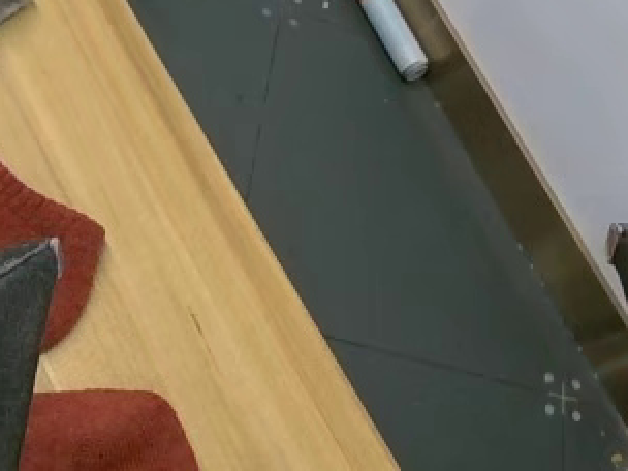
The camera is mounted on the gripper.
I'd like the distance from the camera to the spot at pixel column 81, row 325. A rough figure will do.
11 in.
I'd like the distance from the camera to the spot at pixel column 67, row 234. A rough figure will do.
12 in.
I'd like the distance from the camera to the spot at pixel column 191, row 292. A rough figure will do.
12 in.
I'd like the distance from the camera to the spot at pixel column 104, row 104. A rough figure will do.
13 in.
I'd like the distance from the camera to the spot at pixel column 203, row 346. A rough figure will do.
12 in.
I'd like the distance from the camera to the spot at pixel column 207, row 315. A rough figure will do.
12 in.
